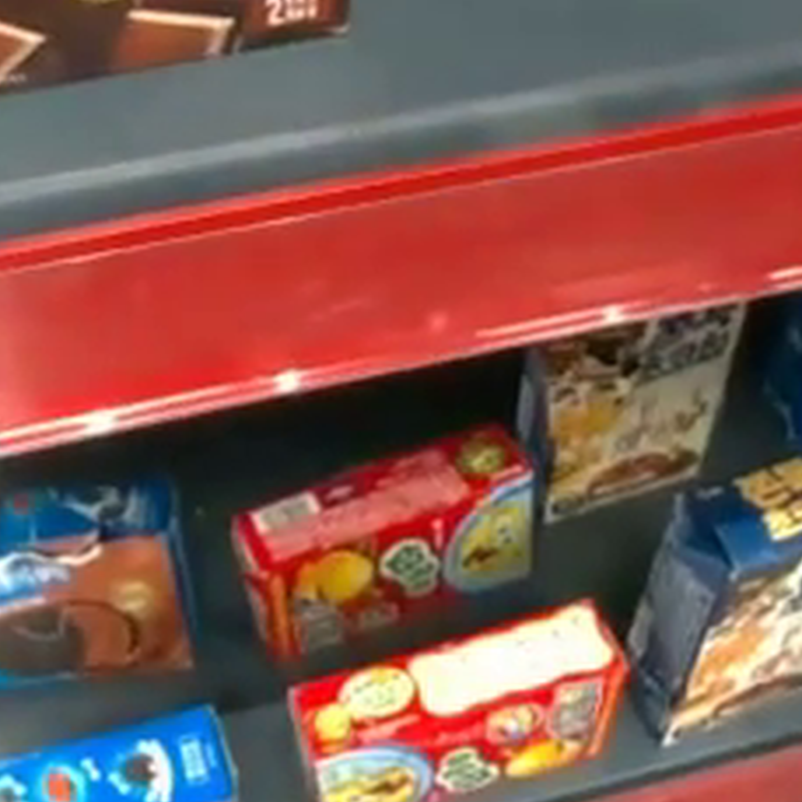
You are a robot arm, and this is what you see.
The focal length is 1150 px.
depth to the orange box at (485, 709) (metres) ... 0.518
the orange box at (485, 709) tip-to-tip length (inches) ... 6.0
